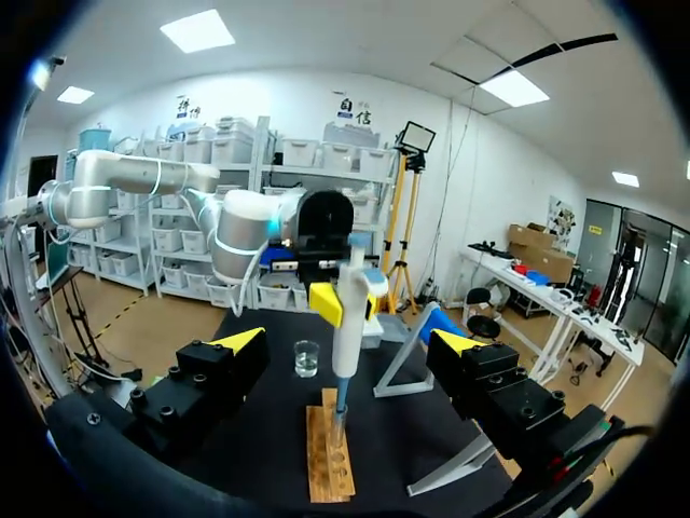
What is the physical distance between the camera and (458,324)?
2.290 meters

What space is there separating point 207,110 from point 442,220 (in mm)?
3126

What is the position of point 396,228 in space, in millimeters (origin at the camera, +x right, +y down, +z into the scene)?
(520, -264, 2505)

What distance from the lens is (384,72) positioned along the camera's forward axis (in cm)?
190.9

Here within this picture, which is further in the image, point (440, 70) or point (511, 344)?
point (511, 344)

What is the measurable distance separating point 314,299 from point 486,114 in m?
3.402

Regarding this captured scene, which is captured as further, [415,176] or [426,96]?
[426,96]

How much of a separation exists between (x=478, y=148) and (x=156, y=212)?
380.1 centimetres

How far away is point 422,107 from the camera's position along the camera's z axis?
219.9 cm

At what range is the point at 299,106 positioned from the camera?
2031 millimetres

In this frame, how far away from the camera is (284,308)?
2.009 meters

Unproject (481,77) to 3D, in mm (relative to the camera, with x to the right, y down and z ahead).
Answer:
(1314, -1742, 1473)

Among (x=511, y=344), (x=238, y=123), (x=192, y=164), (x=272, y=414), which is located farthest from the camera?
(x=511, y=344)

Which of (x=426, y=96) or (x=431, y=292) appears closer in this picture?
(x=426, y=96)

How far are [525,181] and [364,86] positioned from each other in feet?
9.079

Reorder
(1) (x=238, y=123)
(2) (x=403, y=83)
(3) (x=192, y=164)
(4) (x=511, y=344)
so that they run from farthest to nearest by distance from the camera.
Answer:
1. (2) (x=403, y=83)
2. (4) (x=511, y=344)
3. (1) (x=238, y=123)
4. (3) (x=192, y=164)

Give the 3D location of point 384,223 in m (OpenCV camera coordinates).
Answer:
(0.361, -0.291, 2.347)

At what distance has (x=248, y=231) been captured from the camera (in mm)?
357

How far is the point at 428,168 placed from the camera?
2411 millimetres

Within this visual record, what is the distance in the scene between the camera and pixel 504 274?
5.585ft

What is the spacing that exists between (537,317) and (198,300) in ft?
14.372

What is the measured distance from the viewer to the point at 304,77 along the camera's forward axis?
1935mm

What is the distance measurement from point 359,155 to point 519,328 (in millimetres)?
2720
